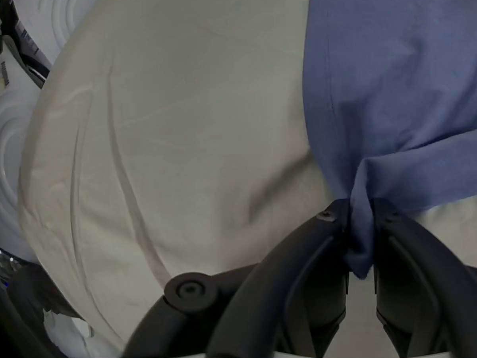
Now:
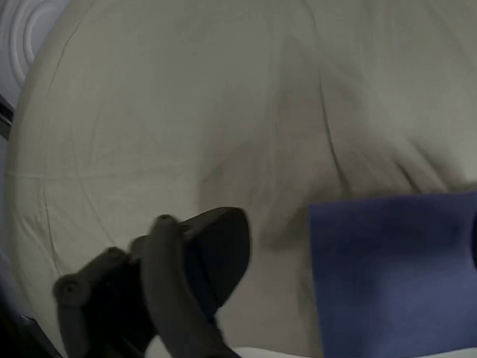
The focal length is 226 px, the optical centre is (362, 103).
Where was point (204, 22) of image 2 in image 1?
out of view
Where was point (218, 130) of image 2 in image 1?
out of view
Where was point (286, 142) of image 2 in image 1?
out of view
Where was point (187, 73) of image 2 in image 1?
out of view
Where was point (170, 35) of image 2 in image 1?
out of view
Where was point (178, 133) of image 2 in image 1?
out of view
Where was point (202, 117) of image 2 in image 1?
out of view
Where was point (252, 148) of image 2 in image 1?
out of view
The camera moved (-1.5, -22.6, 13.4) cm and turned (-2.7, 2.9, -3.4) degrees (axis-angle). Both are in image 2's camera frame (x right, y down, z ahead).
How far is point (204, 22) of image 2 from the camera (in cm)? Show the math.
In image 1: out of view, so can't triangulate
Depth by eye ≈ 15.8 cm
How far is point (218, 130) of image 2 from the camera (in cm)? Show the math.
In image 1: out of view, so can't triangulate
Depth by eye ≈ 11.5 cm
